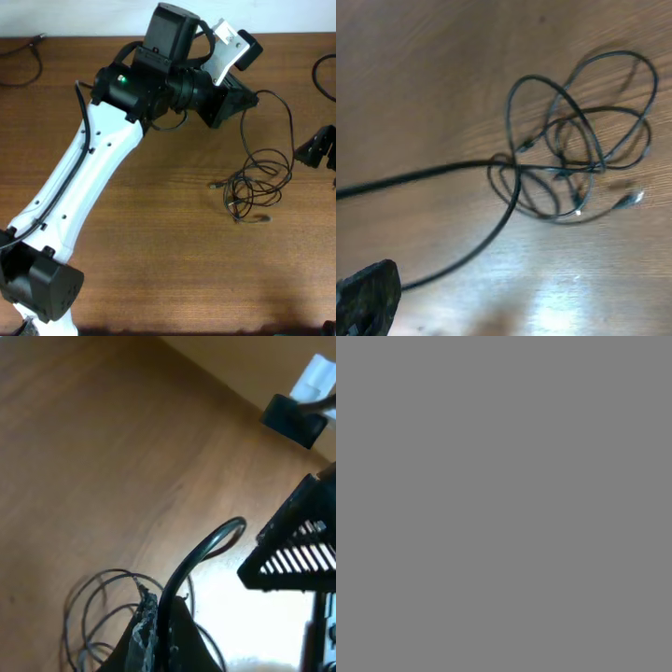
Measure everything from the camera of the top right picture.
gripper to the knot at pixel x=599, y=167: go left or go right?
The knot at pixel x=599, y=167? right.

Would a 300 mm advance of the TCP along its approach vector fall short of the knot at pixel x=599, y=167? Return a boolean.
False

